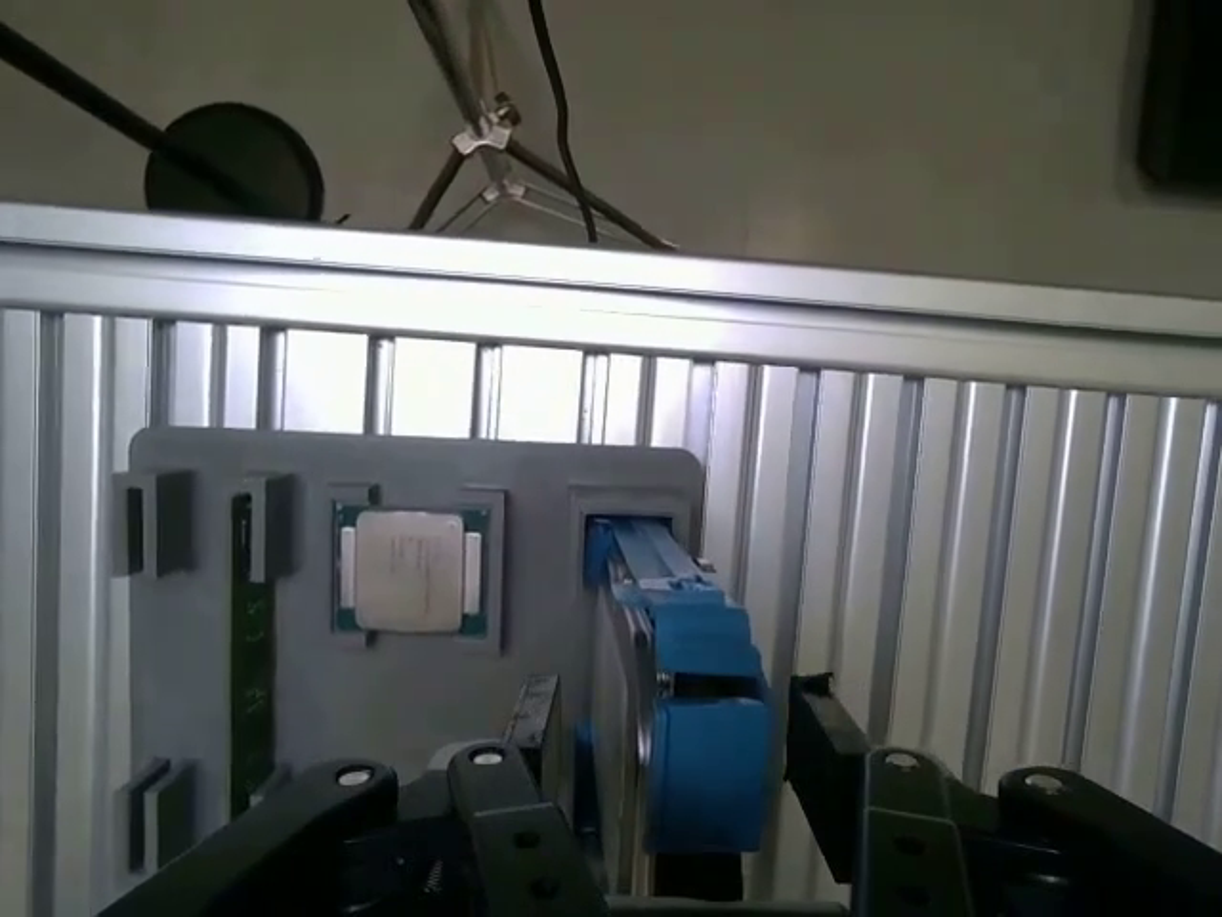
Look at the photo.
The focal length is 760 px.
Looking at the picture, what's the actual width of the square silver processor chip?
3.8 centimeters
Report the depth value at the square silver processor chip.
Approximately 26.5 centimeters.
